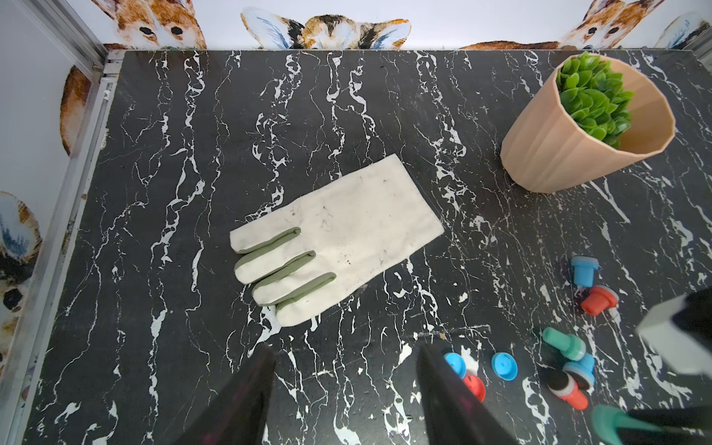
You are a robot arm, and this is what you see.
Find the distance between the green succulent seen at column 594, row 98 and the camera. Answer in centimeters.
27.2 centimeters

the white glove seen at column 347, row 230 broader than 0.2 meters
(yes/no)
No

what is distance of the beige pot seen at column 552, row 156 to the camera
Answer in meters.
0.300 meters

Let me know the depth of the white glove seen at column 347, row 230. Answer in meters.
0.323 meters

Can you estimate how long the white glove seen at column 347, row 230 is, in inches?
9.3 inches

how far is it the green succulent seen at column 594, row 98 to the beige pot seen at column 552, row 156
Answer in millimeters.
65 millimeters

